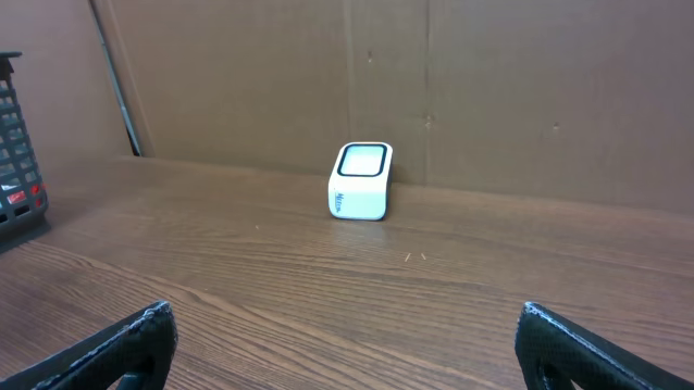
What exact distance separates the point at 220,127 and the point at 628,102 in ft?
2.535

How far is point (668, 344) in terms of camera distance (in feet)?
1.006

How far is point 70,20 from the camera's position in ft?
2.892

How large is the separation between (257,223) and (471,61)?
422 millimetres

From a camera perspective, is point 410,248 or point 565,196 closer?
point 410,248

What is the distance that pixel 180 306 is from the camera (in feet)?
1.294

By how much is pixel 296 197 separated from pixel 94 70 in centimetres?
74.8

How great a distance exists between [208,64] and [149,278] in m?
0.521

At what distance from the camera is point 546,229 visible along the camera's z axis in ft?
1.597

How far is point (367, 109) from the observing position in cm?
65.1

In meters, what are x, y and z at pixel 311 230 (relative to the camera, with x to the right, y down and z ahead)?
(-0.053, 0.054, 0.530)

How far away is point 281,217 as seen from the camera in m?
0.578

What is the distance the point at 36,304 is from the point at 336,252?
0.367 metres

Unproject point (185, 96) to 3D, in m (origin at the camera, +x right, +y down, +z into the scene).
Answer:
(-0.392, -0.240, 0.847)

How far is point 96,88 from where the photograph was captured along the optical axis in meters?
0.958

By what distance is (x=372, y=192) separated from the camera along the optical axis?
52.8 centimetres

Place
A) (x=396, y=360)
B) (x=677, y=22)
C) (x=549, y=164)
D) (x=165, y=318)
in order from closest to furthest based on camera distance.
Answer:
(x=165, y=318) → (x=396, y=360) → (x=677, y=22) → (x=549, y=164)

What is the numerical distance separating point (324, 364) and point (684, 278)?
15.47 inches

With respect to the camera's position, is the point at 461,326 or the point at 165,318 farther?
the point at 461,326

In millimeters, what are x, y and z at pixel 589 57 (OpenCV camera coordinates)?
(331, -189, 480)

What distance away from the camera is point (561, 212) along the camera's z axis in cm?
52.7

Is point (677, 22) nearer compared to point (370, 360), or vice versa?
point (370, 360)

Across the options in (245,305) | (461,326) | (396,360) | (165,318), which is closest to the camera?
(165,318)
